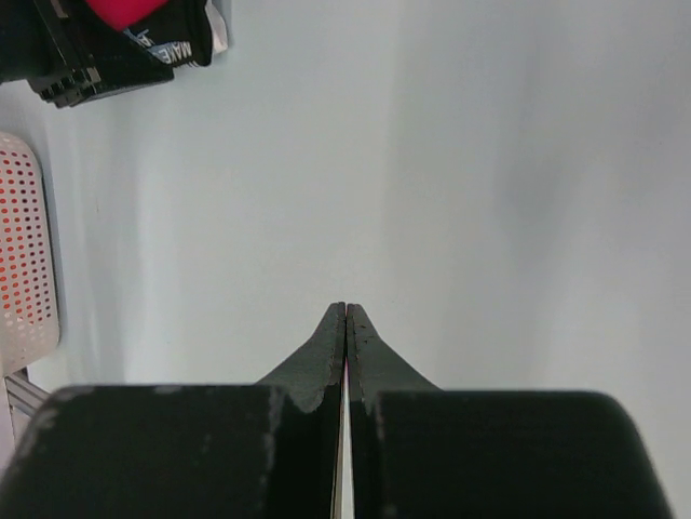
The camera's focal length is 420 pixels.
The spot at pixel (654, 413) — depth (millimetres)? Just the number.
249

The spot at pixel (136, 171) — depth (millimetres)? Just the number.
443

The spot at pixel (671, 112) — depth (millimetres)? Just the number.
219

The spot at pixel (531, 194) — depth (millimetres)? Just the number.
260

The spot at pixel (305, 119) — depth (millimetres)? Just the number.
329

